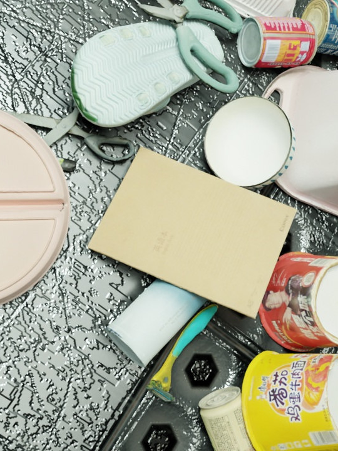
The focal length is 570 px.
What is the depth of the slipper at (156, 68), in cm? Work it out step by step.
Opposite edges: (73, 98), (217, 37)
Physical span parallel to the image plane ~ 19.2 cm
Span in pixels = sqrt((217 - 73)**2 + (98 - 37)**2) = 156 px
Depth = focal length * physical span / span in pixels = 570 * 19.2 / 156 = 70.2 cm
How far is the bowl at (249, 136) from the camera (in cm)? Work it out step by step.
Opposite edges: (249, 96), (249, 188)
Physical span parallel to the image plane ~ 11.9 cm
Span in pixels = 188 - 96 = 92 px
Depth = focal length * physical span / span in pixels = 570 * 11.9 / 92 = 73.7 cm
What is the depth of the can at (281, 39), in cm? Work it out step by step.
Opposite edges: (236, 42), (316, 42)
Physical span parallel to the image plane ~ 11.0 cm
Span in pixels = 316 - 236 = 80 px
Depth = focal length * physical span / span in pixels = 570 * 11.0 / 80 = 78.4 cm
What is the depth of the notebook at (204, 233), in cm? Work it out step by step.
Opposite edges: (113, 197), (275, 263)
Physical span parallel to the image plane ~ 21.0 cm
Span in pixels = sqrt((275 - 113)**2 + (263 - 197)**2) = 175 px
Depth = focal length * physical span / span in pixels = 570 * 21.0 / 175 = 68.4 cm
